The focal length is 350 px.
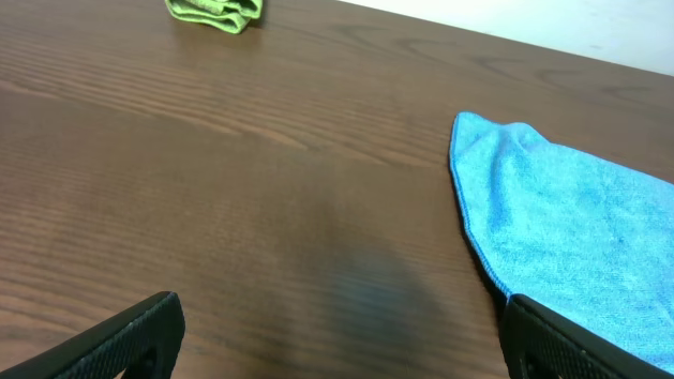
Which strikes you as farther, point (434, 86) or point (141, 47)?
point (434, 86)

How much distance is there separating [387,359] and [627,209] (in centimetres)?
27.7

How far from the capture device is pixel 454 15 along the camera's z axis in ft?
1.808

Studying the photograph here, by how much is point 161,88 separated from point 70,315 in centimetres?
21.9

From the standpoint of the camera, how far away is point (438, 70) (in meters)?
0.452

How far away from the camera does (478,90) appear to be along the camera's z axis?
1.424ft

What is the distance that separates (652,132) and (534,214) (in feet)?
0.951

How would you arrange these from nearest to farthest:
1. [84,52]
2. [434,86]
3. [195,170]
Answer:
[195,170] → [84,52] → [434,86]

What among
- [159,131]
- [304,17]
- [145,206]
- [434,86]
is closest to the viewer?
[145,206]

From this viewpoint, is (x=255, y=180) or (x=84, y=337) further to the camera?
(x=255, y=180)

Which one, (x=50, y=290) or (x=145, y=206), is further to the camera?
(x=145, y=206)

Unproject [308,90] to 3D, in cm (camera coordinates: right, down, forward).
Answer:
(-3.1, -10.6, 37.2)

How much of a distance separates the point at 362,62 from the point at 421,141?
146 millimetres

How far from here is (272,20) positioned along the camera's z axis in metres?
0.463

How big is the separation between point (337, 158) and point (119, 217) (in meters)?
0.173

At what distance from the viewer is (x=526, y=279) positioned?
0.847 feet

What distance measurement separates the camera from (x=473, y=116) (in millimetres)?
375

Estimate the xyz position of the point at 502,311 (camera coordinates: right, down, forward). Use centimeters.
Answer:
(11.6, 8.5, 24.2)

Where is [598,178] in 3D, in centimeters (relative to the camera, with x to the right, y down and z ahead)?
(24.9, -1.1, 32.7)

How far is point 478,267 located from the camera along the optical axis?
0.262m

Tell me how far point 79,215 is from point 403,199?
239mm

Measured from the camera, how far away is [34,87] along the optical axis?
0.307 m

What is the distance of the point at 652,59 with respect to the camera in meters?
0.573
